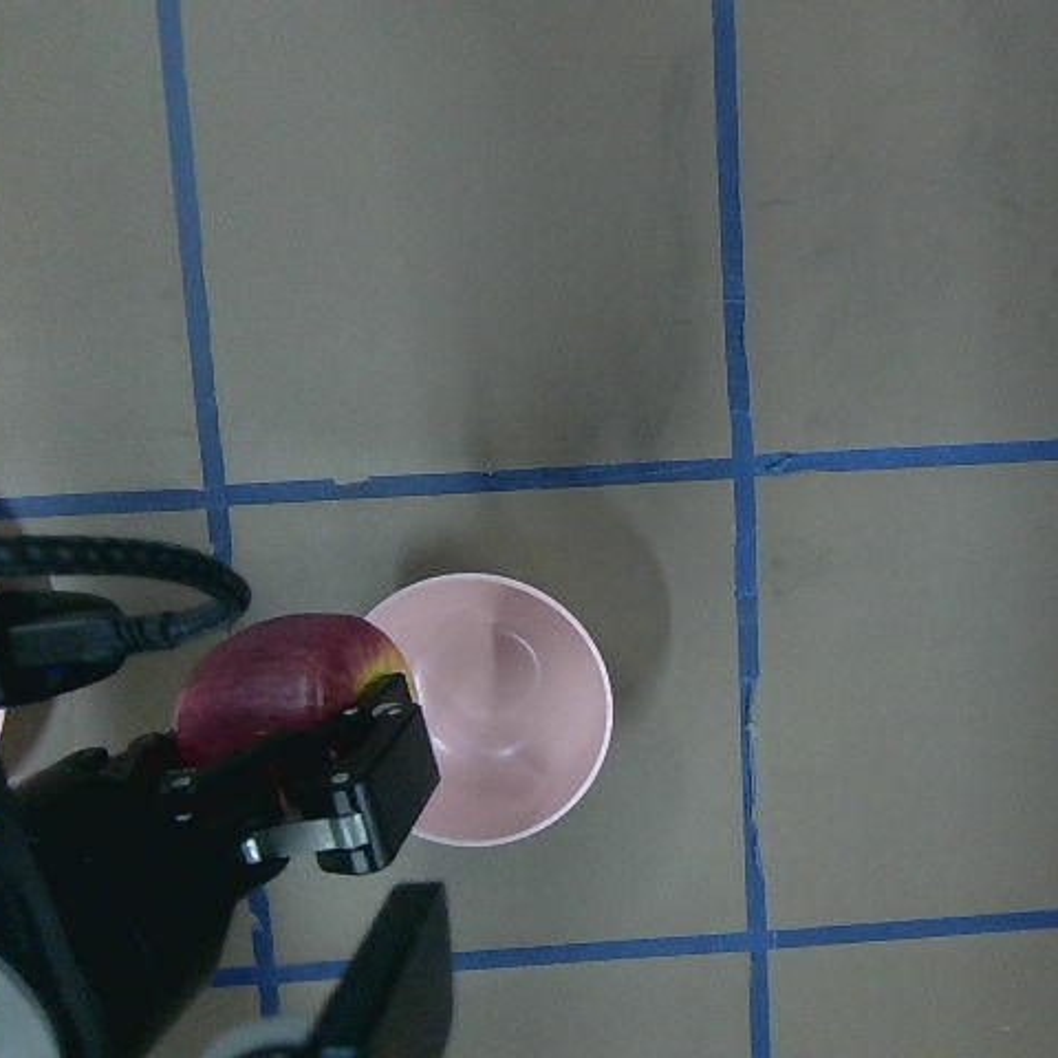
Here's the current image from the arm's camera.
With the bowl at column 505, row 666 as the goal, is the required motion of the apple to the left or to the right in the image? Answer: right
Depth relative to the camera, the apple vs the bowl at column 505, row 666: closer or farther? Answer: closer
